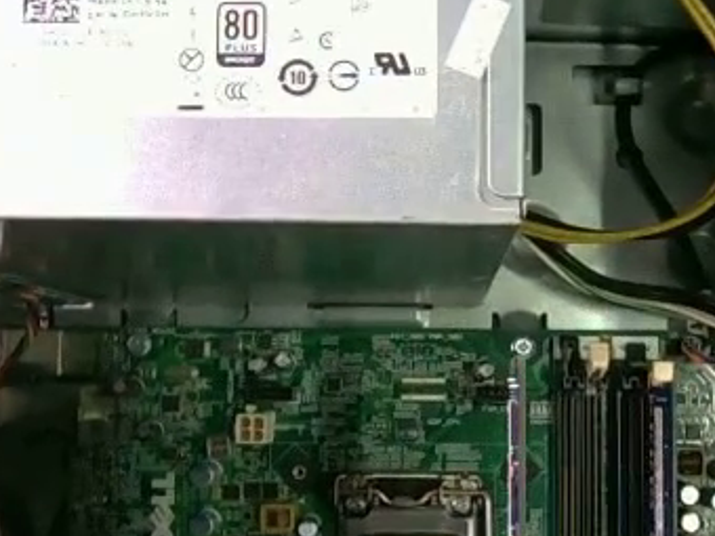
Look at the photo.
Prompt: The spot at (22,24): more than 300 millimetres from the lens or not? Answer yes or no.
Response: No

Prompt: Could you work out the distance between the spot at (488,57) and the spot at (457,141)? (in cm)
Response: 1.7 centimetres

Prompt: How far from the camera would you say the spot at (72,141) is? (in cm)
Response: 15.9 centimetres

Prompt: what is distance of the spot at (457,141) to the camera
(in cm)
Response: 15.2 centimetres

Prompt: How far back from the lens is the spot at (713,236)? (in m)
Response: 0.295 metres

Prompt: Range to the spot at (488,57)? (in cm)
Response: 15.4 centimetres

